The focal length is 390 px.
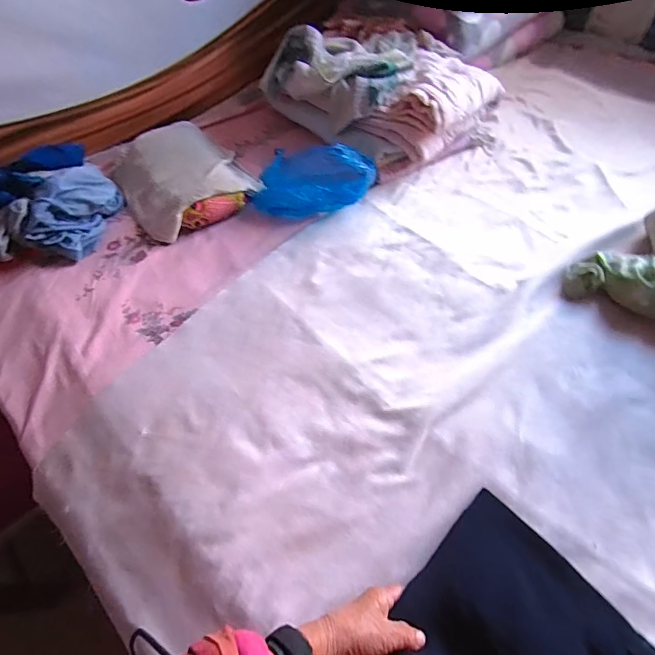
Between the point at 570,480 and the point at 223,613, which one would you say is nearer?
the point at 223,613

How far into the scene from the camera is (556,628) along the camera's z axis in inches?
16.54

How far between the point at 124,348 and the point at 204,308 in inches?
5.97

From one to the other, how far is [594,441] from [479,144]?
76.6 cm

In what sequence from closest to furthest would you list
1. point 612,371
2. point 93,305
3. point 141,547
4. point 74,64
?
point 141,547 → point 612,371 → point 93,305 → point 74,64

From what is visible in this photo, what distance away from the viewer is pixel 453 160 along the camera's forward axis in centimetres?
98.8

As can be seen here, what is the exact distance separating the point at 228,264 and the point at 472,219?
0.54m

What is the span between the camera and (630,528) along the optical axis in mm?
517

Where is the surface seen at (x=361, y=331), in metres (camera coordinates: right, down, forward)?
(0.061, 0.007, 0.694)

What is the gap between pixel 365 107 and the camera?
88.8 centimetres

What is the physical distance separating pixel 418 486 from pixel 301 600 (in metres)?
0.20

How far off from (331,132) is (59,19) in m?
0.63

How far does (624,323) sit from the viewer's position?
2.288ft

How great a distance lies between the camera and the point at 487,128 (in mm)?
1036

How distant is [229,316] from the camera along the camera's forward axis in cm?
70.4

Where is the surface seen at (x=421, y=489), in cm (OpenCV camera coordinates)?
(13.0, 22.4, 54.2)

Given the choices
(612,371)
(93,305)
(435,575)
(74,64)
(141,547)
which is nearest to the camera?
(435,575)

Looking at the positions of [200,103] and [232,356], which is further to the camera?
[200,103]

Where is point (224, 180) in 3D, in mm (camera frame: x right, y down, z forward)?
(-217, -310, 827)

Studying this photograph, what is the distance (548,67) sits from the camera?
1.24m

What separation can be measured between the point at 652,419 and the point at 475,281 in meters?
0.35

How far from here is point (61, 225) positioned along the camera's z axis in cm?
78.1

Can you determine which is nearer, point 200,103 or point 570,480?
point 570,480
